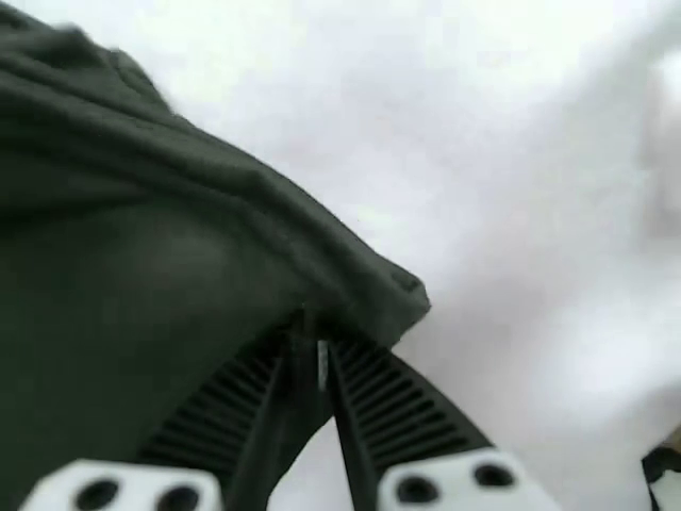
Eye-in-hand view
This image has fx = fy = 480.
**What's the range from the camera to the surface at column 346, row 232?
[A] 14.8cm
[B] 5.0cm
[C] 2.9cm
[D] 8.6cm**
A

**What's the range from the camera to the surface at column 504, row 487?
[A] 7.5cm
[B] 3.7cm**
A

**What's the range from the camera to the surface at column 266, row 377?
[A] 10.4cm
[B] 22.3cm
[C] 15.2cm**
A

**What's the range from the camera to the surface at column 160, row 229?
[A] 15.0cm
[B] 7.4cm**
A

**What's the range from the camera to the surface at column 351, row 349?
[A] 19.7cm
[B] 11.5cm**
B

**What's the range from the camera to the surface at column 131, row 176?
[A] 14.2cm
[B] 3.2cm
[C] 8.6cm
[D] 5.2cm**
A

